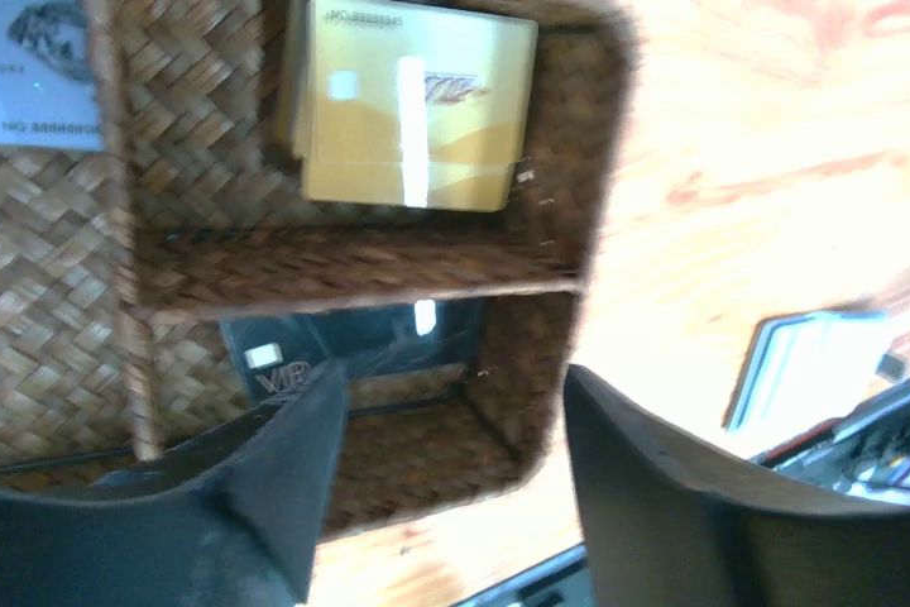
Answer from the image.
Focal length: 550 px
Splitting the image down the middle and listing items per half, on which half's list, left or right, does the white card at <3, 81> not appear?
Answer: right
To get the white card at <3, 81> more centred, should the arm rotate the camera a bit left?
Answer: yes
